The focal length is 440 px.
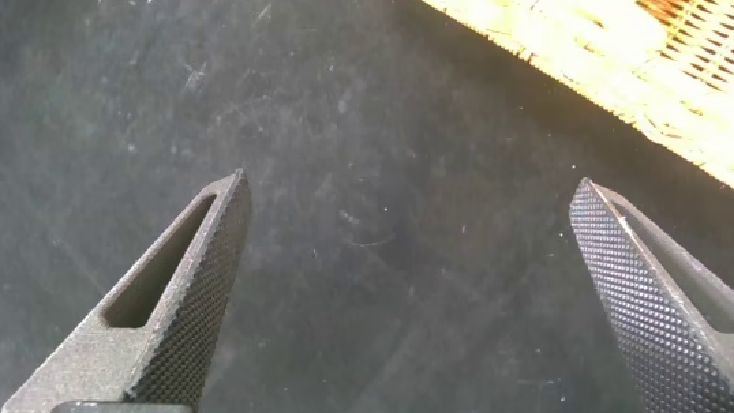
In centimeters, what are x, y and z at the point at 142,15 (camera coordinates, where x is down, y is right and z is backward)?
(-15.1, -17.8, -35.5)

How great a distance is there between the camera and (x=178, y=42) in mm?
342

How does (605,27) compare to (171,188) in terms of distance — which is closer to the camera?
(605,27)

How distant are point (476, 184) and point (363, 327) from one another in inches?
4.49

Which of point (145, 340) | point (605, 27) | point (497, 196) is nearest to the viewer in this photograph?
point (145, 340)

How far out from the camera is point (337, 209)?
29.3 centimetres

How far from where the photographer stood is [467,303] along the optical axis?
0.264 meters

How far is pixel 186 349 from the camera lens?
0.300 feet

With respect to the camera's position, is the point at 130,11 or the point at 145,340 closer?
the point at 145,340

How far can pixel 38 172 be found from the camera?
37.1cm

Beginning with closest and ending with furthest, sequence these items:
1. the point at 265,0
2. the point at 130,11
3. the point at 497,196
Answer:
the point at 497,196 → the point at 265,0 → the point at 130,11

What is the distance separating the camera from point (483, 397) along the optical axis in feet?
0.837

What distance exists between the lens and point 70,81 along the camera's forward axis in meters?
0.371

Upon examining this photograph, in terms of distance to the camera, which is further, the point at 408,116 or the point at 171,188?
the point at 171,188

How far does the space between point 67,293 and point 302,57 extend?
0.849 ft

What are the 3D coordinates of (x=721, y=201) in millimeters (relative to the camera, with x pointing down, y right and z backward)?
(-3, 189, -230)

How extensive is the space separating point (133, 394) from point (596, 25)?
0.743ft

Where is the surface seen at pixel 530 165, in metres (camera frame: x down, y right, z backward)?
(-0.024, 0.097, -0.261)

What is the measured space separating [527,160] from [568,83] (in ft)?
0.163

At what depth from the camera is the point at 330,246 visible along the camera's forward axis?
0.292m

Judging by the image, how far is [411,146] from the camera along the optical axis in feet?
0.929

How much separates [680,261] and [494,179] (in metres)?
0.171

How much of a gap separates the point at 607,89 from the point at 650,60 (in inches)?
1.91
